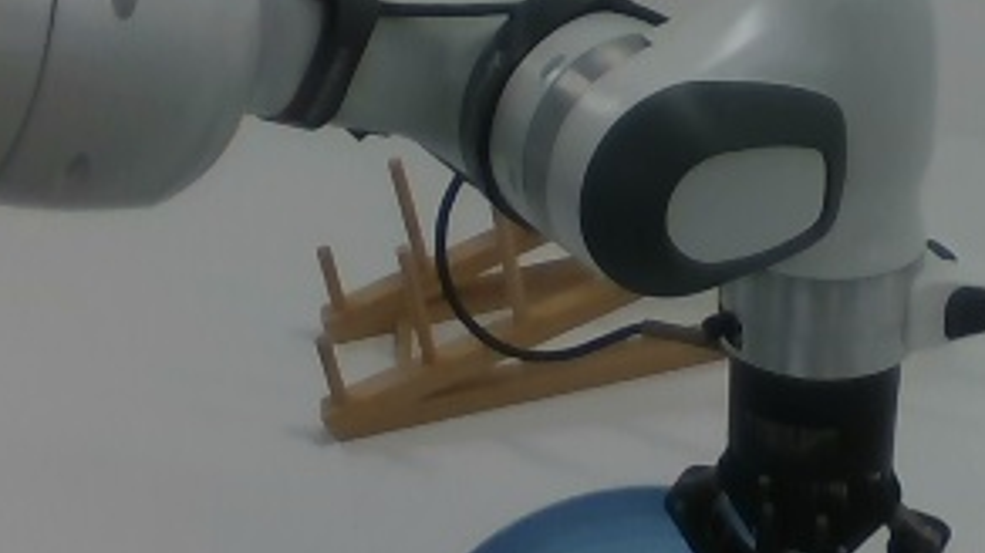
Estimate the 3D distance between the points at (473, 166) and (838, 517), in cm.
22.8
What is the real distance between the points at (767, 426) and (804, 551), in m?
0.079
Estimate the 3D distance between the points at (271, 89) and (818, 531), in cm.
31.1
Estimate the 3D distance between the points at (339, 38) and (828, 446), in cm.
26.7
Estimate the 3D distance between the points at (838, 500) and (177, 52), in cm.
39.6
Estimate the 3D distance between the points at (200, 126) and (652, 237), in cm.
18.4
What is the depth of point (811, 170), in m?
0.777
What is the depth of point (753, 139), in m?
0.756
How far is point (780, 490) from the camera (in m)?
0.908
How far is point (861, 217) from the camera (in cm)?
82.2
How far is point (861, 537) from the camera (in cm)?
90.3
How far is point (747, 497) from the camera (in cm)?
91.6
